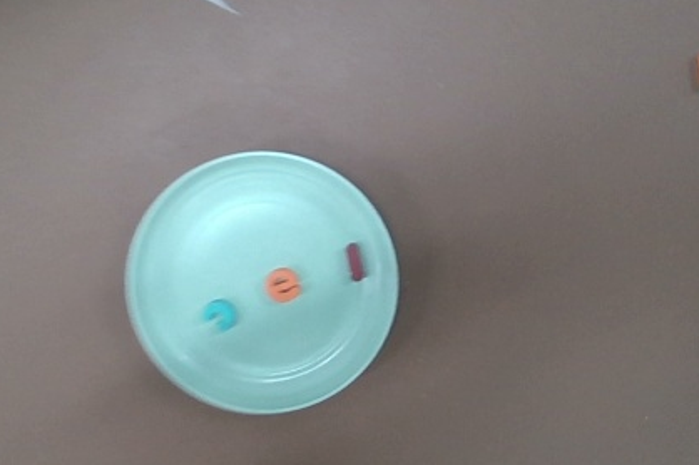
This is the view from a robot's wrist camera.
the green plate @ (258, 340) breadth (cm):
19.9
